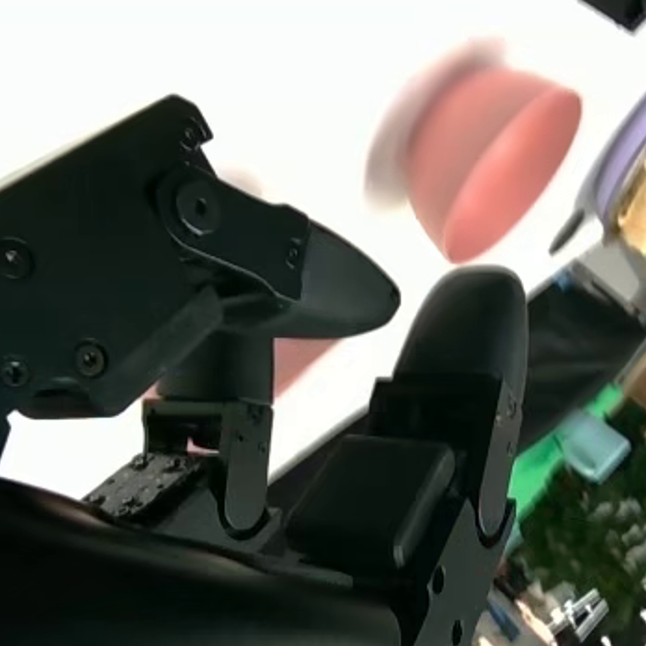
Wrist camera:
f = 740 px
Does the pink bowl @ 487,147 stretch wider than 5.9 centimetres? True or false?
True
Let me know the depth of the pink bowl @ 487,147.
36.7 centimetres
